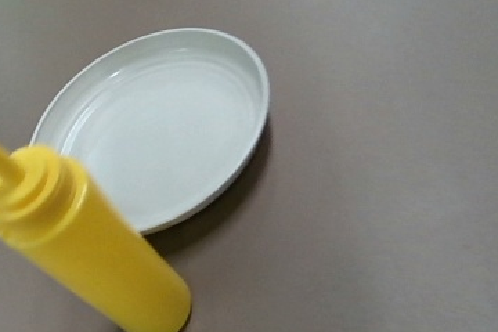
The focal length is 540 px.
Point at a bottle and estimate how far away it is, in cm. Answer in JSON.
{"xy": [46, 205], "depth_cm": 21.4}
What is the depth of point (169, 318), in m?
0.310
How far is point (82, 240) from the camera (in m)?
0.232
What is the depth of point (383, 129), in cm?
35.1
